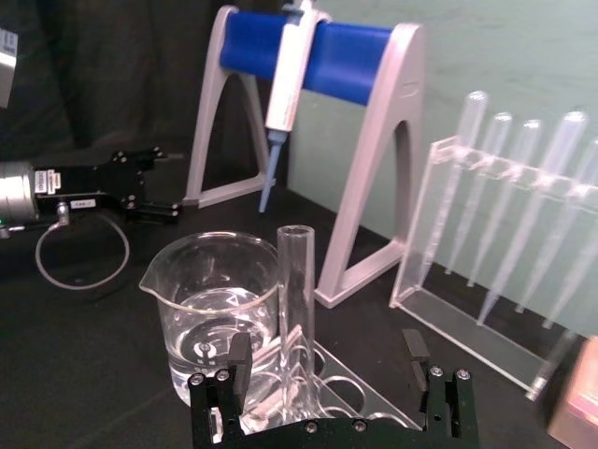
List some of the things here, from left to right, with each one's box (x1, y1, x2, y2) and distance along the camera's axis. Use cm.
glass beaker: [139, 232, 278, 404]; 32.4 cm
blue pipette stand: [184, 7, 426, 308]; 32.3 cm
white pipette: [259, 0, 330, 213]; 36.1 cm
clear acrylic rack: [390, 104, 598, 398]; 30.3 cm
clear plastic pipette: [418, 91, 488, 284]; 29.8 cm
clear plastic pipette: [445, 112, 512, 274]; 29.8 cm
clear plastic pipette: [467, 120, 541, 286]; 28.0 cm
clear plastic pipette: [477, 111, 587, 326]; 25.3 cm
clear plastic pipette: [516, 139, 598, 312]; 26.5 cm

